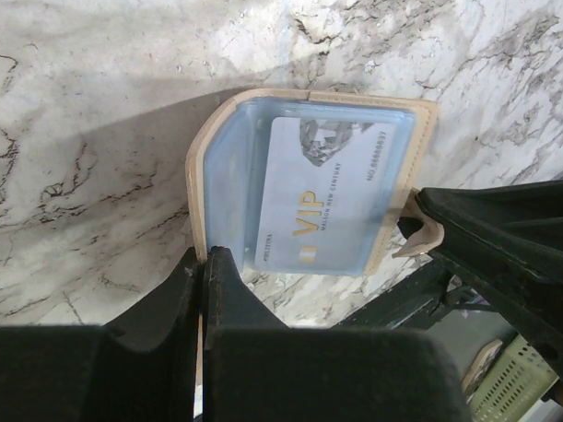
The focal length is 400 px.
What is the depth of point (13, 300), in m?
0.161
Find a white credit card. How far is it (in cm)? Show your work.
Position in the image: (321, 209)
Edges: (264, 191), (388, 202)
Span in pixels = √((388 - 264)² + (202 - 191)²) = 124 px
Physical span ≈ 6.1 cm
Distance from the camera = focal length × physical span / span in pixels = 400 × 6.1 / 124 = 19.7 cm
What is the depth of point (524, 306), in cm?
17.2
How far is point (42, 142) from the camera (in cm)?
14.0
